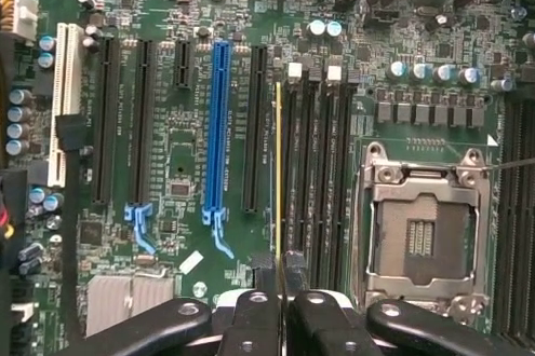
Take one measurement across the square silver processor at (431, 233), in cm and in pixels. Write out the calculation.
Physical span ≈ 7.7 cm
Edge pixels: (353, 228), (487, 237)
Span in the image = √((487 − 353)² + (237 − 228)²) = 134 px
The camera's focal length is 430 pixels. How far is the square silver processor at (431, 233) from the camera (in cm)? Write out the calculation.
Depth = focal length × physical span ÷ span in the image = 430 × 7.7 ÷ 134 = 24.7 cm
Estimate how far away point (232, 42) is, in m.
0.237
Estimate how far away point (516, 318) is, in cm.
23.5
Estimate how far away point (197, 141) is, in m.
0.236
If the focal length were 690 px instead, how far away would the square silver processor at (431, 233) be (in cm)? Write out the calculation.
Depth = focal length × physical span ÷ span in the image = 690 × 7.7 ÷ 134 = 39.6 cm
